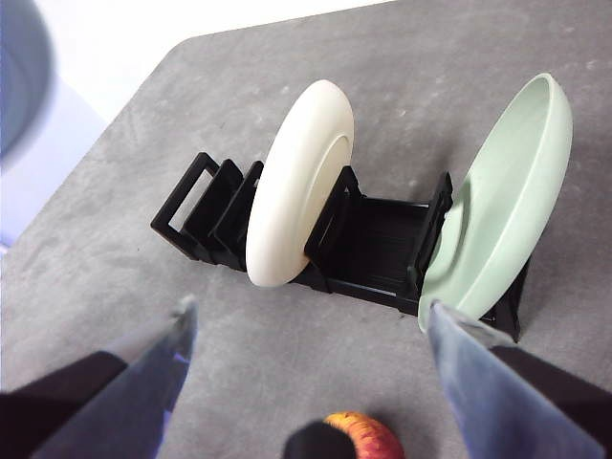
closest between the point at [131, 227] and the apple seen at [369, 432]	apple seen at [369, 432]
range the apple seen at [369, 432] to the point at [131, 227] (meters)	0.511
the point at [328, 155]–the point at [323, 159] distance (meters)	0.010
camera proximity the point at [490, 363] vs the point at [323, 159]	point at [490, 363]
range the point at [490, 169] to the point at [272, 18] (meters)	0.667
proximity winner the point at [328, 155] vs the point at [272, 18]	point at [328, 155]
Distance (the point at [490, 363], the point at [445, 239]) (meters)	0.325
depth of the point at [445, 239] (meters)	0.409
